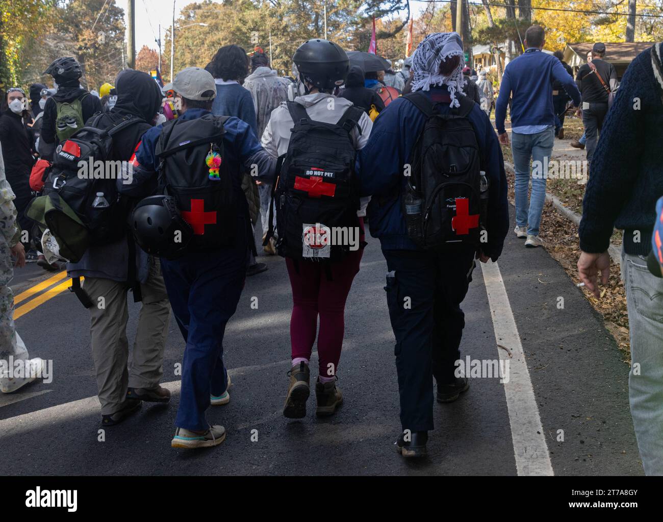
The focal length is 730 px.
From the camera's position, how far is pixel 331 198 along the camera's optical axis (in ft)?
12.2

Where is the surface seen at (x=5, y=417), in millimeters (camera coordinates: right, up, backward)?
(-2032, -975, -4547)

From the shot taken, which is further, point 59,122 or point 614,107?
point 59,122

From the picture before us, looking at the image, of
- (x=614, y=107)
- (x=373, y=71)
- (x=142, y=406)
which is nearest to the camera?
(x=614, y=107)

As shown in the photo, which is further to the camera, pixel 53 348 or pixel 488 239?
pixel 53 348

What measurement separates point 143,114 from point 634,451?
3272mm

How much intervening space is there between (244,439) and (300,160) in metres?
1.53

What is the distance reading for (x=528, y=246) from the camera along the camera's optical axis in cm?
773

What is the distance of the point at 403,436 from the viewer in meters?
3.65

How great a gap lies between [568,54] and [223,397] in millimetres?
35508

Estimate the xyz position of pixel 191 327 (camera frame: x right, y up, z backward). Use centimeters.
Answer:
(-75, -35, -390)

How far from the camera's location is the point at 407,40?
20656mm

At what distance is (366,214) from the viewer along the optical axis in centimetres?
448

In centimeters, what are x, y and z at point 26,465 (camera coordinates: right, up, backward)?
(-161, -108, -385)

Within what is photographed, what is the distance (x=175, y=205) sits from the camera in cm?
368

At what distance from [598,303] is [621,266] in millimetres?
3082

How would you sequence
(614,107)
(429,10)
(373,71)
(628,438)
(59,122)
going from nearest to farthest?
1. (614,107)
2. (628,438)
3. (59,122)
4. (373,71)
5. (429,10)

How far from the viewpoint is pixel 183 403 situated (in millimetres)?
3799

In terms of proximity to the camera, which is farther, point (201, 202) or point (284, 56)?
point (284, 56)

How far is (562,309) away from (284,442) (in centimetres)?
283

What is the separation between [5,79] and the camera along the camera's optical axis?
24.8 m

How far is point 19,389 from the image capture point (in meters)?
4.99

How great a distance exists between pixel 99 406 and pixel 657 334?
332cm
